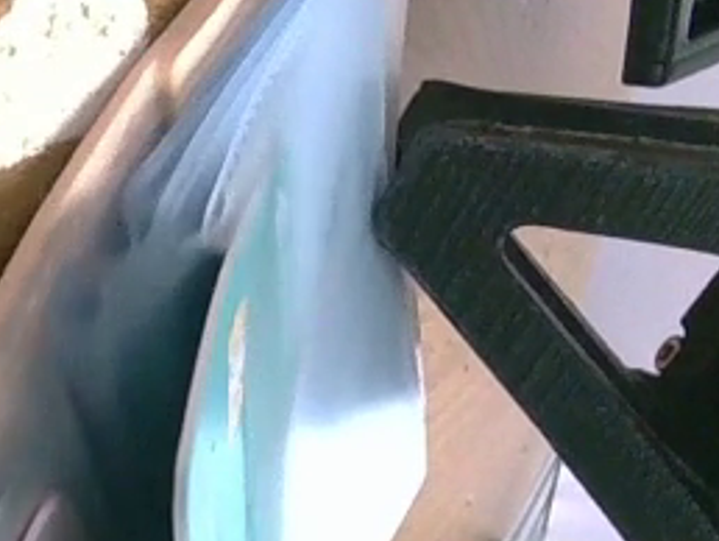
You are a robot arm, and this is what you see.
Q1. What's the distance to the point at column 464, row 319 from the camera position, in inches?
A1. 5.3 in

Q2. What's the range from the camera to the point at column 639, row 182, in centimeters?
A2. 12.6 cm

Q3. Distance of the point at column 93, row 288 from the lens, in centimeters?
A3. 8.3 cm

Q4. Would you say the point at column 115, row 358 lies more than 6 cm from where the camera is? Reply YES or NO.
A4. YES

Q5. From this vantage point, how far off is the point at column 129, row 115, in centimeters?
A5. 8.6 cm

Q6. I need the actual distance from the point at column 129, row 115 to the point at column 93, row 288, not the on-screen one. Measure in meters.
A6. 0.014 m

